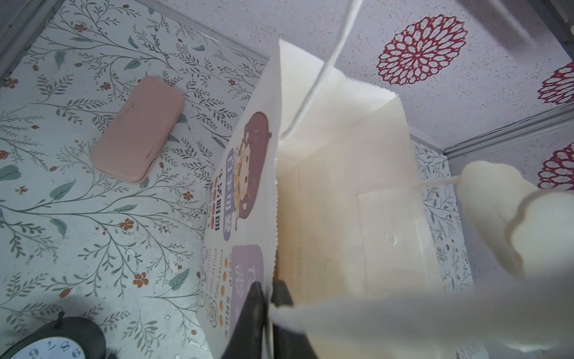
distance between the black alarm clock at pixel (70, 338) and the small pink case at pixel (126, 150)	8 inches
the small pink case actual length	6 inches
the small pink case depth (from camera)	11 inches
